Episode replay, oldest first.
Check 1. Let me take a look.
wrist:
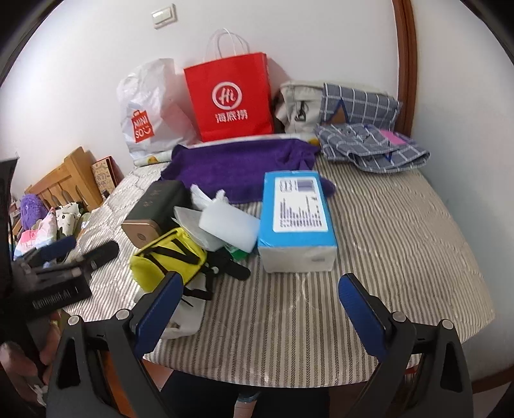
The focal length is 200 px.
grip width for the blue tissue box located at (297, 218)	4 in
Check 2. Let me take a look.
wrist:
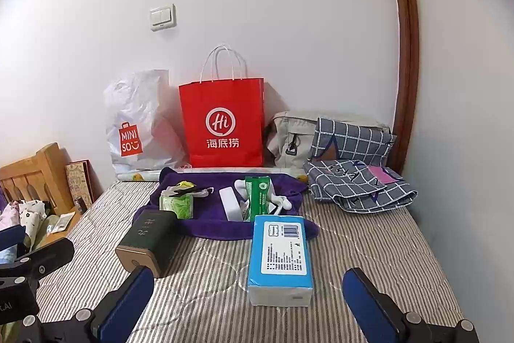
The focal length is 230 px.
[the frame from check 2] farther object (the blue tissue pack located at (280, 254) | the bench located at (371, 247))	the bench
